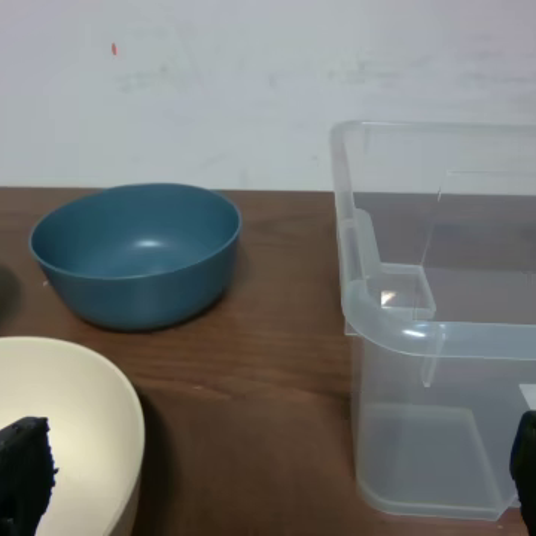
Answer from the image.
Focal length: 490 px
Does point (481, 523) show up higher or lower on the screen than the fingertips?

Point (481, 523) is lower in the image.

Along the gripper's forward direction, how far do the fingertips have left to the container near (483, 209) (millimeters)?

Something like 318 mm.

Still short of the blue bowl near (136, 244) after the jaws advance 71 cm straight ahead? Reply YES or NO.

NO

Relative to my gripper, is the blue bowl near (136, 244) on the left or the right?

Left, judging by the image.

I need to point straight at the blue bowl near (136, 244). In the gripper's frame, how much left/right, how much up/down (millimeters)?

Move 133 mm left and 113 mm down.

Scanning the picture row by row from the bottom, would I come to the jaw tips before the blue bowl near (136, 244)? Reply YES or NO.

YES.

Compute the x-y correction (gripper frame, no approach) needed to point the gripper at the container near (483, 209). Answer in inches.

It's 7.0 in right and 2.4 in down.

